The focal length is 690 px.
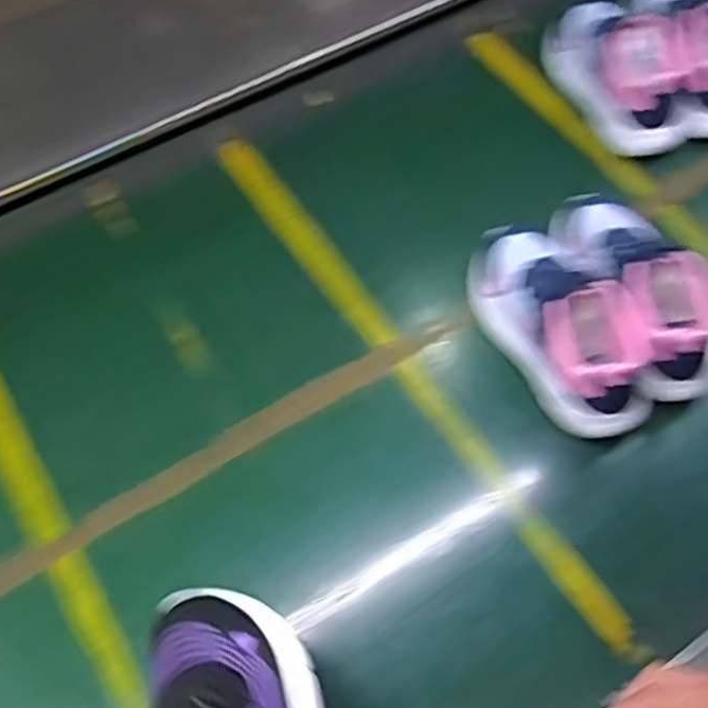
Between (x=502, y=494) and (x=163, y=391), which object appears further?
(x=163, y=391)

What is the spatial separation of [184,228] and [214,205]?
0.042m

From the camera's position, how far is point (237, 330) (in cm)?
74.5

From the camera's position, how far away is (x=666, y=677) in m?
0.351

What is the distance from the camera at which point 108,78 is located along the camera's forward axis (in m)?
0.859

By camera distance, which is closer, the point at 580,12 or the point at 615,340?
the point at 615,340

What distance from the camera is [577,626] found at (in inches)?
20.72

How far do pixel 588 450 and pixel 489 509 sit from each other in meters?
0.126

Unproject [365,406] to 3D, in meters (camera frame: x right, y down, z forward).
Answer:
(0.013, 0.054, 0.668)

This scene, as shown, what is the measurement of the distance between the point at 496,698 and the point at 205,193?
60.1 centimetres

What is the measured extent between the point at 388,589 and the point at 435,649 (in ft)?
0.204

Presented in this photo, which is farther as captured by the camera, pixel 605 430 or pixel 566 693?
pixel 605 430

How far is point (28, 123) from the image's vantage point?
2.825ft

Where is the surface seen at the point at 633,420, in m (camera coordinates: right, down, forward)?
(0.258, 0.062, 0.606)

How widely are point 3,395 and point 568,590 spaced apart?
0.552 m

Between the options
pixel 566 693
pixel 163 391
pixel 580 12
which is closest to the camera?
pixel 566 693

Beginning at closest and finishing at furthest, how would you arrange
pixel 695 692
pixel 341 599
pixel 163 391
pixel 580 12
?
1. pixel 695 692
2. pixel 341 599
3. pixel 163 391
4. pixel 580 12

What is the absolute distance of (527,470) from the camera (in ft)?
2.207

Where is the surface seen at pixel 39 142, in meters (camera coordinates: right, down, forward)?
(-0.339, -0.226, 0.849)

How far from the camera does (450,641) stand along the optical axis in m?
0.547

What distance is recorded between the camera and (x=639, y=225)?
2.242 feet

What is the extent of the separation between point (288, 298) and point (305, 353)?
0.064 m

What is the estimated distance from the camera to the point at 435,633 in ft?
1.805
